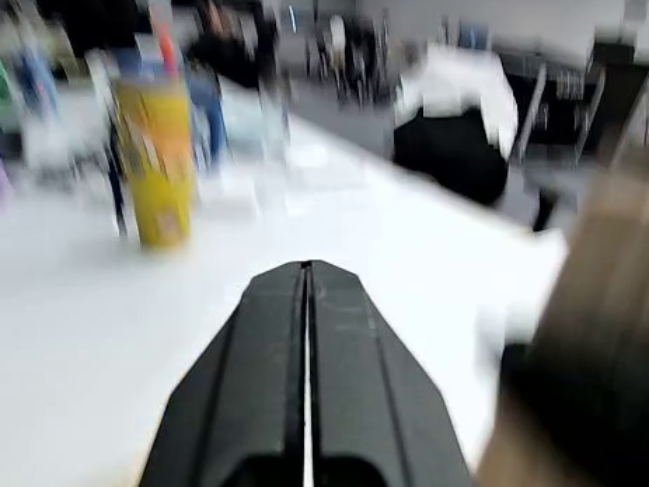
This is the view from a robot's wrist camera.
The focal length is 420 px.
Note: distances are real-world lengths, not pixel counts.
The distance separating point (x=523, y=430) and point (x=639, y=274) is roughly 42 millimeters.
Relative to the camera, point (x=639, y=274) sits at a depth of 93 millimeters.
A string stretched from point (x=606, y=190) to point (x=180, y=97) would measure 463 millimeters.
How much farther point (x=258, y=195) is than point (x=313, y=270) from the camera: 653 millimeters.
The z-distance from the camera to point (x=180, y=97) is 471 millimeters.
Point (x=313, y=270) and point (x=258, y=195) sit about 669 millimeters from each other.
